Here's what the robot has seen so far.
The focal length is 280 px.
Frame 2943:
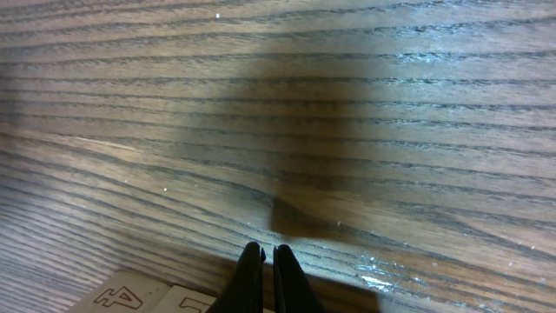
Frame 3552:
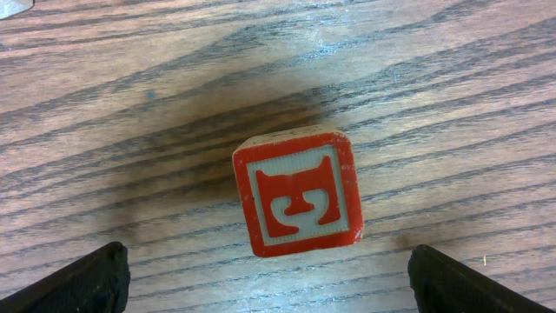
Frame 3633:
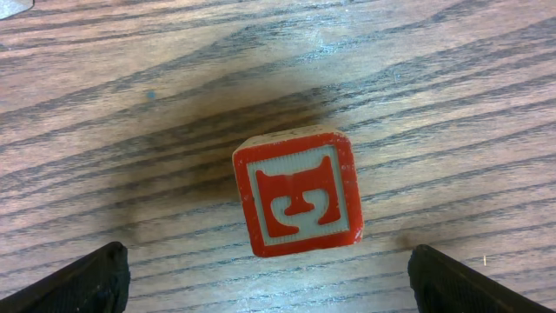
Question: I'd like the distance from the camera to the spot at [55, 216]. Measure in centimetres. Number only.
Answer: 10.7

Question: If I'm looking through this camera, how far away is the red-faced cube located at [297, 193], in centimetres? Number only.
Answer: 7.1

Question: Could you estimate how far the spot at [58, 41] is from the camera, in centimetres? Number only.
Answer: 9.7

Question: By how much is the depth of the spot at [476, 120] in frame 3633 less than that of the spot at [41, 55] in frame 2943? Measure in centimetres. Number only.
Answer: 2.1

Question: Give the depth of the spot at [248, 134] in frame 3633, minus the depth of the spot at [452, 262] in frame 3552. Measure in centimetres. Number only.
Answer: 2.3

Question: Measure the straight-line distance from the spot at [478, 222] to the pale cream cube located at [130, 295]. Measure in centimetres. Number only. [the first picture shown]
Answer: 13.6

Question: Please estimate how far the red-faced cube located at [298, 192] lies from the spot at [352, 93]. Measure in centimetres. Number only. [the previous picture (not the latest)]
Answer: 4.5

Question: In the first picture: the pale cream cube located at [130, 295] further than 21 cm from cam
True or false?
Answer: False

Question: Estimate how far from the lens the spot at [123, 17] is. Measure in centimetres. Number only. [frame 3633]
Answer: 9.6

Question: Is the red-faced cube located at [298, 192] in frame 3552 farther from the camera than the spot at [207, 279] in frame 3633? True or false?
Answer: False

